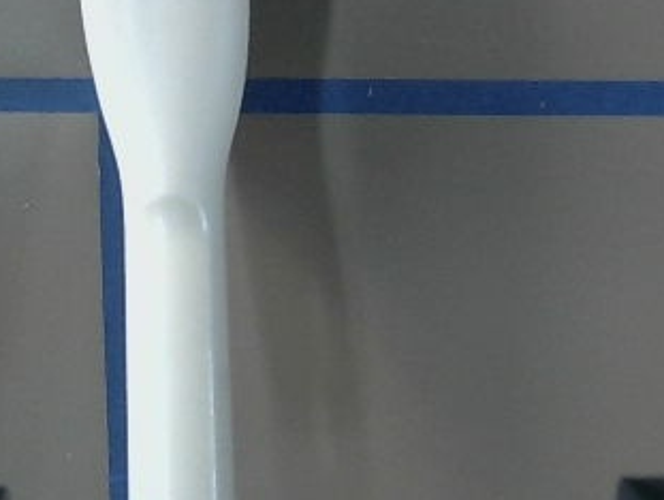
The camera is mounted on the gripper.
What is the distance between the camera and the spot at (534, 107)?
275 mm
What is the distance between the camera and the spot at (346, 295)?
291 mm
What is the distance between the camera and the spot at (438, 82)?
271 mm
